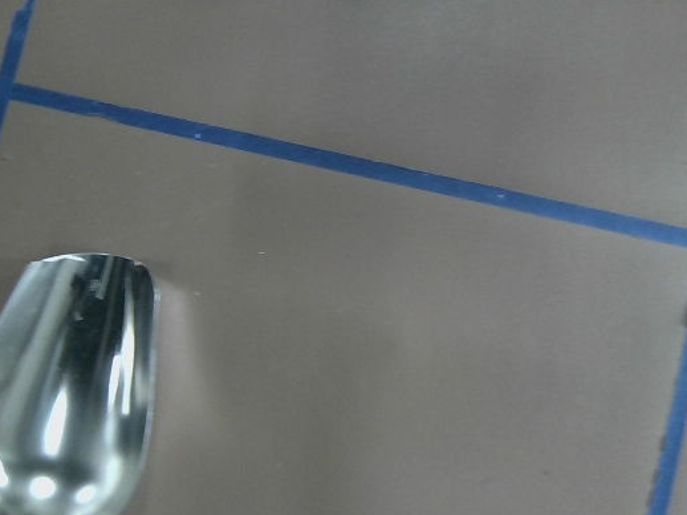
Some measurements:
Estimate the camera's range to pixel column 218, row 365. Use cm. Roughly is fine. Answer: 34 cm.
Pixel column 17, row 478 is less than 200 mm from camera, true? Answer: No.
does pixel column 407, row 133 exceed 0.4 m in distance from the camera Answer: No.
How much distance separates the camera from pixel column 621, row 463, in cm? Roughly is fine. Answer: 33 cm.
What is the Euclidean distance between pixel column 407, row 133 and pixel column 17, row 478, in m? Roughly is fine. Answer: 0.26 m.
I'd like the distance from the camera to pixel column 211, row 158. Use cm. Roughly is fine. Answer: 34 cm.
